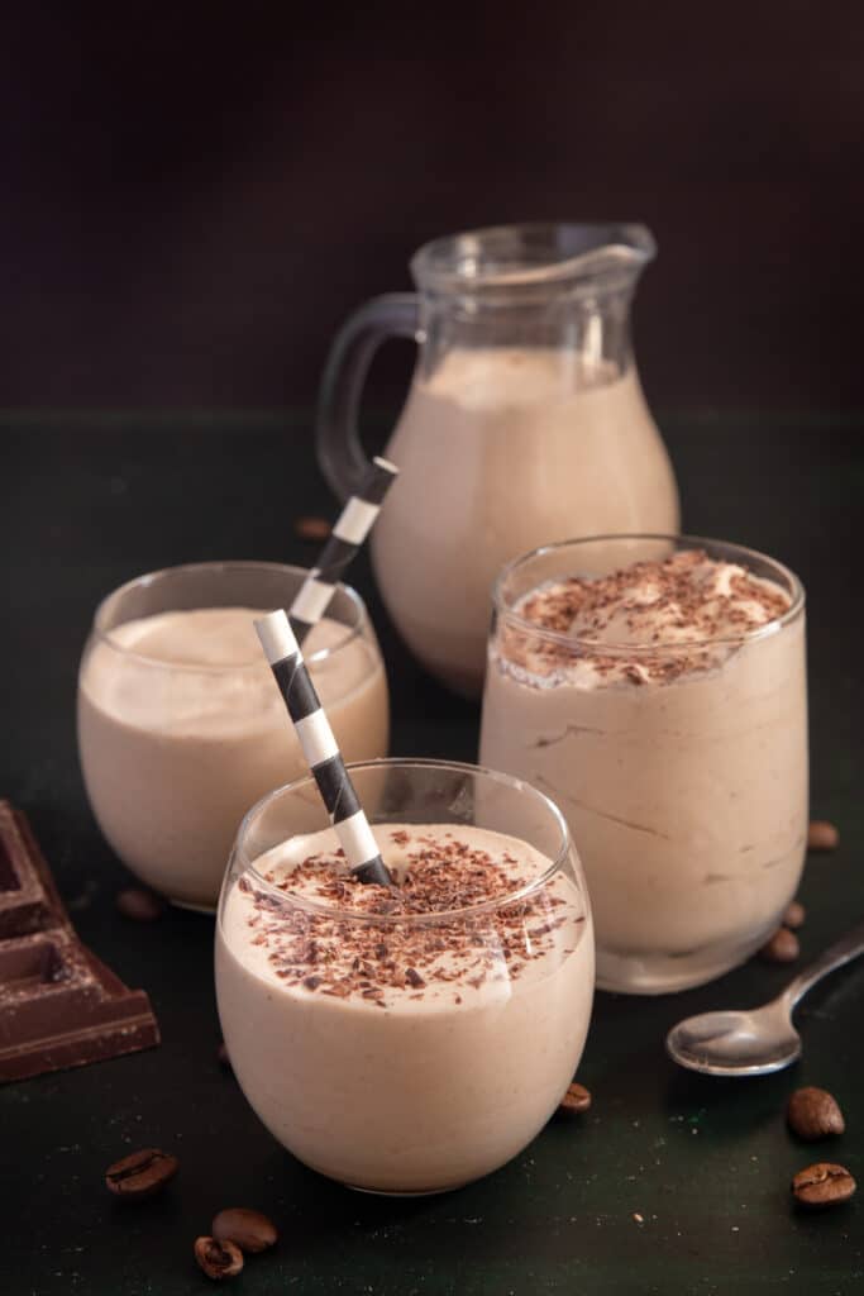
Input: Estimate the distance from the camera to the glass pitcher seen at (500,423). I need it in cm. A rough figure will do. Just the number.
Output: 73
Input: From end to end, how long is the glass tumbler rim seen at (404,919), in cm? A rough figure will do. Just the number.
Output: 6
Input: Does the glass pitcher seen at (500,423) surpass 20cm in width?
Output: No.
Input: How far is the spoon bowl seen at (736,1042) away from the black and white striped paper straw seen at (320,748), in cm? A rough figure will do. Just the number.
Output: 11
